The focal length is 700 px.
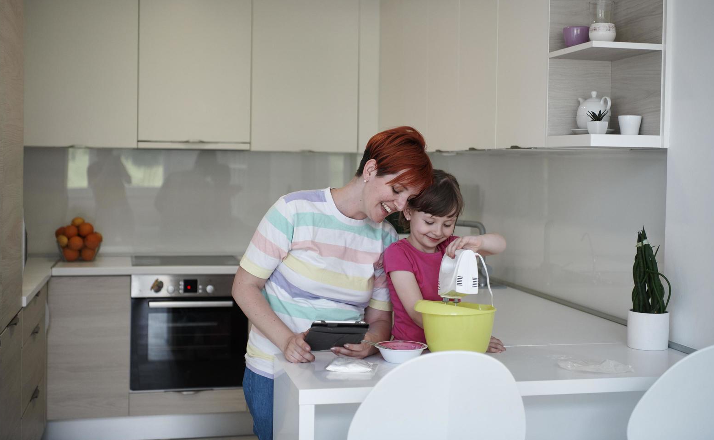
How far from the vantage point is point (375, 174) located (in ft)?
5.65

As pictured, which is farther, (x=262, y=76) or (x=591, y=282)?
(x=262, y=76)

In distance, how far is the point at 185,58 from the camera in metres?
3.54

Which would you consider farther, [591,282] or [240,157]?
[240,157]

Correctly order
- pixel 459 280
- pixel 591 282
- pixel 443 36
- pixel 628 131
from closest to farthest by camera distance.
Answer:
pixel 459 280 < pixel 628 131 < pixel 591 282 < pixel 443 36

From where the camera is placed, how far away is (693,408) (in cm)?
145

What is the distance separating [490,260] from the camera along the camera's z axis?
3.25 meters

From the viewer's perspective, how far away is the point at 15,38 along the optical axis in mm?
2369

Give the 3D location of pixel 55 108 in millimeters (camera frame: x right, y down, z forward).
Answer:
(-1458, -541, 3408)

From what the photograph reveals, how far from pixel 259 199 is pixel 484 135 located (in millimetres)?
1862

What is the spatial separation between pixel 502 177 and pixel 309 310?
1.54 metres

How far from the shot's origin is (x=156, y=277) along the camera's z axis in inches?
132

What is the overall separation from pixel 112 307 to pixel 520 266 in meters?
1.88

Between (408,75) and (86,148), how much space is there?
1792 mm

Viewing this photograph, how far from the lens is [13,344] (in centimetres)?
240

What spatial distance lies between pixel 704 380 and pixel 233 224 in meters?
2.98

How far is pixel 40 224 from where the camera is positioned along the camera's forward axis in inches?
148

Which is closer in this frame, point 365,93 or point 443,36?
point 443,36

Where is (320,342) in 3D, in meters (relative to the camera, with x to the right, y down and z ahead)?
(-0.08, 0.29, 1.65)

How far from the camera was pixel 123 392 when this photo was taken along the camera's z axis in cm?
334

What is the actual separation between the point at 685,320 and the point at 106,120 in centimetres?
275

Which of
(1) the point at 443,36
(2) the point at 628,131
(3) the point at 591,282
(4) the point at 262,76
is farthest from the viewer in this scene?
(4) the point at 262,76

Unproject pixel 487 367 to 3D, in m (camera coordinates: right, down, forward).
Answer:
(0.23, 0.26, 1.26)
